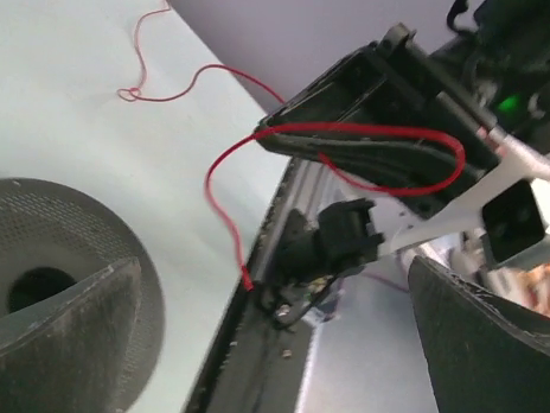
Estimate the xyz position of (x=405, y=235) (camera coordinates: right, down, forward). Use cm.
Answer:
(15.7, 3.5, 55.4)

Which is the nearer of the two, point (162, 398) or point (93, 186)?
point (162, 398)

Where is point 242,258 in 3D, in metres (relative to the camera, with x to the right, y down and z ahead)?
(-0.043, 0.068, 0.614)

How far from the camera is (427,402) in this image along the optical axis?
2.633 ft

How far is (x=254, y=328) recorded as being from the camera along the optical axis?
0.568 metres

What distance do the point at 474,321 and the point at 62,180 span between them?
447mm

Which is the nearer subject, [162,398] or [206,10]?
[162,398]

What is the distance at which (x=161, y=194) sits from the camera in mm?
554

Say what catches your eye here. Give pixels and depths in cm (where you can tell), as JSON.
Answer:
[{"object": "spool", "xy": [2, 266], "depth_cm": 32.3}, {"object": "red cable", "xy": [231, 148]}]

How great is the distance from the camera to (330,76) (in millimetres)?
255

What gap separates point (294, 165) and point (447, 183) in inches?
22.30

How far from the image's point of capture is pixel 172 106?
63.4cm

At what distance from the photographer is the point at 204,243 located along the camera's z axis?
57.3 centimetres

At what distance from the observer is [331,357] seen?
0.658 meters

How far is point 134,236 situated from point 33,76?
222 millimetres

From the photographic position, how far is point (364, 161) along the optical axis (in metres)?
0.258

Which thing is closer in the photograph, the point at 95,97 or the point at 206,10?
the point at 95,97

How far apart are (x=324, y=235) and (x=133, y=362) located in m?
0.303
